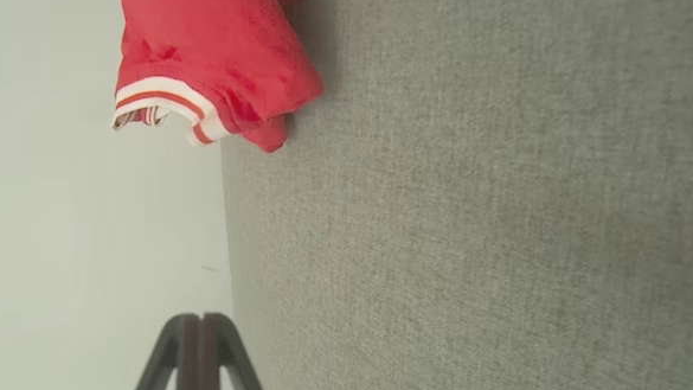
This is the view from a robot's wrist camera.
what is distance of point x=605, y=208 to the camera
Round it.

14 cm.

Say whether point x=273, y=108 is located less than 10 cm from the camera that shot this. Write 1 for yes and 0 for no.

0

Let me know whether point x=29, y=262 is farther from the camera than 100 cm. Write 1 for yes and 0 for no.

0

Depth to point x=347, y=272, please. Round it.

23 cm.

Please tell me whether point x=88, y=218 or point x=513, y=215 is farther from the camera.

Point x=88, y=218.

what is distance between point x=513, y=215 and point x=347, y=272
Round it.

8 cm.

